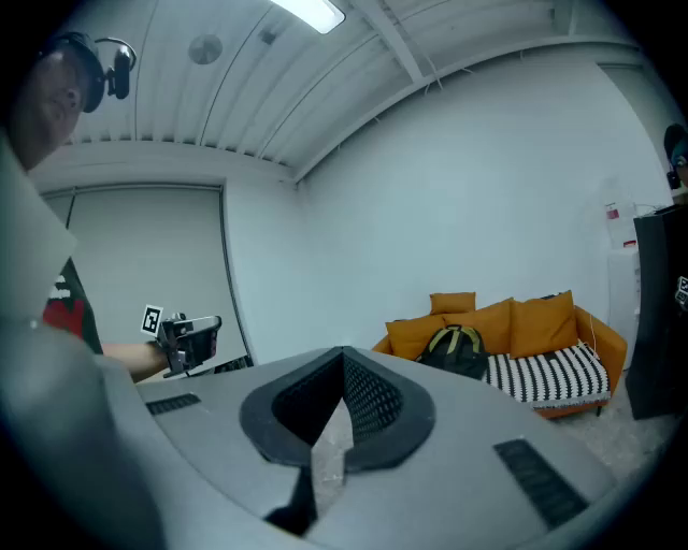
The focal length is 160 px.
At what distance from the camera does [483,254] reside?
3.201 ft

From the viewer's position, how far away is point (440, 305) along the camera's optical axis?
3.504 ft

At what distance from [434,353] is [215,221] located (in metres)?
2.152

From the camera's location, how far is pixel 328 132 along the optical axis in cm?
146.4

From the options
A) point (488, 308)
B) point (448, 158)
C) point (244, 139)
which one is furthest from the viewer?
point (244, 139)

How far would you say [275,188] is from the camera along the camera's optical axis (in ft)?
5.795

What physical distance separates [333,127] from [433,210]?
138.4 cm

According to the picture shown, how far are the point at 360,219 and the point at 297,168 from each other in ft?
3.796

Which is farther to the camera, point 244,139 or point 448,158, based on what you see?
point 244,139

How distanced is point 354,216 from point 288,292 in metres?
1.043

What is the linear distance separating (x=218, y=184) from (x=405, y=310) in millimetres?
2266

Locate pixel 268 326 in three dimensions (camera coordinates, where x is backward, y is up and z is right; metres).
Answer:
(-1.412, -0.505, -0.732)

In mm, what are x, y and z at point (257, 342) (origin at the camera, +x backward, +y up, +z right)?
(-1300, -630, -797)

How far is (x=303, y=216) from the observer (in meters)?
2.010

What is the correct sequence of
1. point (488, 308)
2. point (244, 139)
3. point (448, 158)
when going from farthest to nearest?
point (244, 139) → point (448, 158) → point (488, 308)

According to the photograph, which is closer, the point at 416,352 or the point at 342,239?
the point at 416,352

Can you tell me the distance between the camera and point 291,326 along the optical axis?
1590 mm

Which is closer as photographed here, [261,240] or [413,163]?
[413,163]

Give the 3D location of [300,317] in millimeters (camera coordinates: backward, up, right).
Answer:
(-1691, -486, -488)

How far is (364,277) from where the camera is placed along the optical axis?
1.577 metres

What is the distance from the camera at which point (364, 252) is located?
5.111 feet

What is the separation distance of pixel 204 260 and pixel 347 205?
1.501m

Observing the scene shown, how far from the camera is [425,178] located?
3.816 ft
